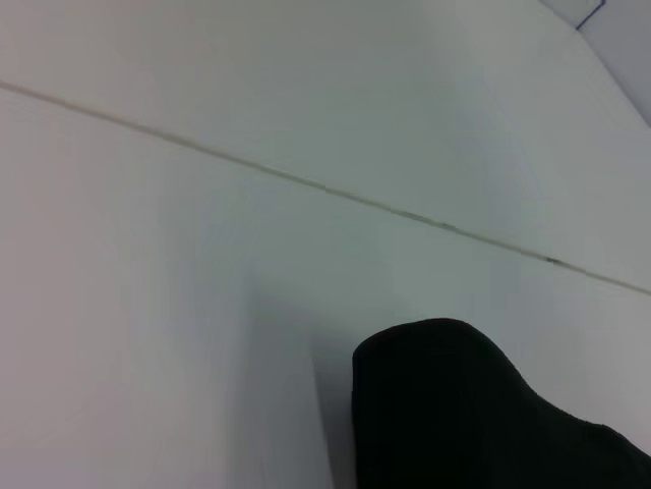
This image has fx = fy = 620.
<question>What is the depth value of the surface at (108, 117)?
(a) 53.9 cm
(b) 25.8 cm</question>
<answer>b</answer>
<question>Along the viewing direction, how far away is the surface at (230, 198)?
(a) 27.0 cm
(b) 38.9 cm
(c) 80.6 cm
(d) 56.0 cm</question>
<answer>a</answer>
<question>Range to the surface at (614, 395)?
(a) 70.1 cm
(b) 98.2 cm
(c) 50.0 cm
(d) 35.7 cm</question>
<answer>d</answer>
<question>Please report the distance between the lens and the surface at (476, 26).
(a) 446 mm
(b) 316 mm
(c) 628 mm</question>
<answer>c</answer>
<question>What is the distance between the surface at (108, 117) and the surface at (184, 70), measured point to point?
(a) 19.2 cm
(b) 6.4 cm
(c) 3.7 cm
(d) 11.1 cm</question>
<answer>b</answer>
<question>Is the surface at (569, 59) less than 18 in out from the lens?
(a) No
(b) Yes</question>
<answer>a</answer>
